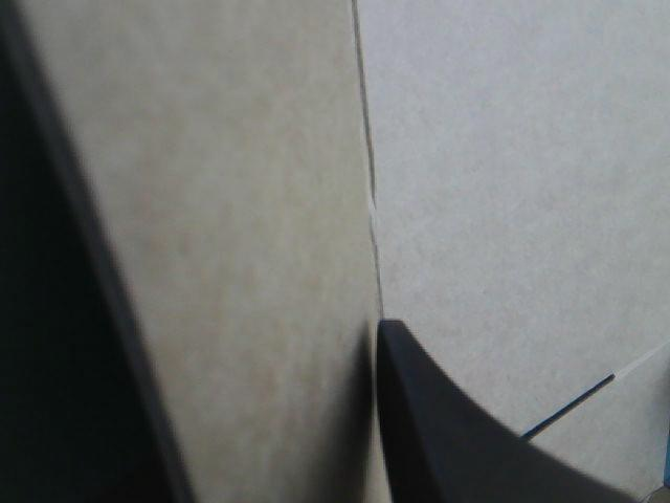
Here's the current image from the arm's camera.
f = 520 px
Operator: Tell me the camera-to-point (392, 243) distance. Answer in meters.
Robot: 0.148m
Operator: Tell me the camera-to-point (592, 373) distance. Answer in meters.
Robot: 0.223m
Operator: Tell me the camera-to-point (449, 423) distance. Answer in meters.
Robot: 0.076m
